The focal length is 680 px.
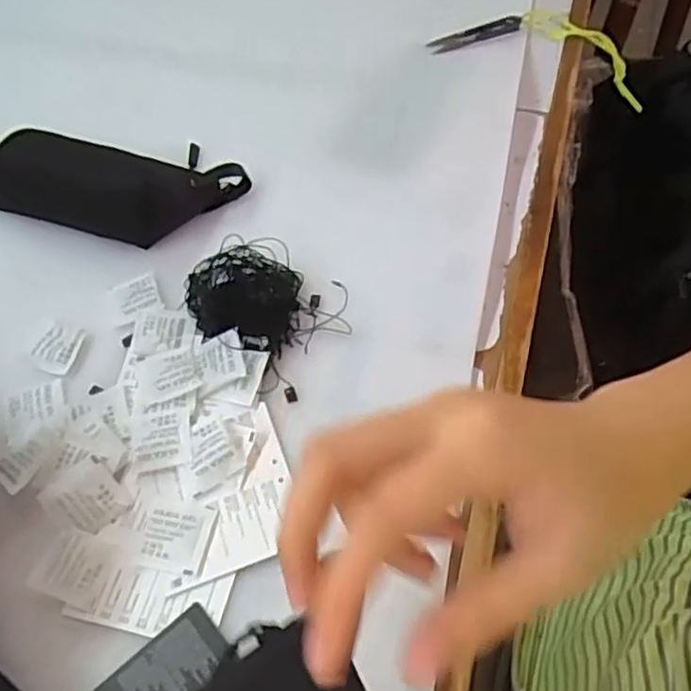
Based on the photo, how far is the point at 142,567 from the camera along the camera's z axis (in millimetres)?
393

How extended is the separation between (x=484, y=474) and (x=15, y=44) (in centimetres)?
73.6

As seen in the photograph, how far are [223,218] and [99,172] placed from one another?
0.349ft

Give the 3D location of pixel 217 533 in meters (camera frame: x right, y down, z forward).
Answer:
(-0.076, 0.111, 0.403)

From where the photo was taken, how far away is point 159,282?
50.4 cm

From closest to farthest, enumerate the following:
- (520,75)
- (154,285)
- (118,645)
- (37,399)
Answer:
(118,645), (37,399), (154,285), (520,75)

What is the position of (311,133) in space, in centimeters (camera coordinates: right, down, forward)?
(-3.1, -19.1, 61.3)

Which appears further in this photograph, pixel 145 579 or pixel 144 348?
pixel 144 348

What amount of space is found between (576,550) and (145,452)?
0.965 ft

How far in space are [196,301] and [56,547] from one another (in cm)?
18.7

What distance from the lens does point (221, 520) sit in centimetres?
40.8

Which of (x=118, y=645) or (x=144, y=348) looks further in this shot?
(x=144, y=348)

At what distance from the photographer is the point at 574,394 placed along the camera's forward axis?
66.9 centimetres

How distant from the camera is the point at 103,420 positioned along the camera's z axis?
0.436 metres

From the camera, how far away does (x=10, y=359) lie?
47.3 cm

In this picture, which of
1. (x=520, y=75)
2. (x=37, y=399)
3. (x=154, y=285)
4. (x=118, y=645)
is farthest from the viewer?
(x=520, y=75)

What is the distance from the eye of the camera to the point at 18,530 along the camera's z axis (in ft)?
1.321

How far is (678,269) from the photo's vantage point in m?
0.762

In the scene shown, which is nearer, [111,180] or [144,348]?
[144,348]

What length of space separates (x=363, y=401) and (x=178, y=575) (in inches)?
6.23

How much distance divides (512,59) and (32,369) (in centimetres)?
50.0

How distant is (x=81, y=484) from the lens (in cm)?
41.0

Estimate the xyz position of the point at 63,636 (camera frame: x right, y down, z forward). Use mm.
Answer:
(-156, 161, 375)
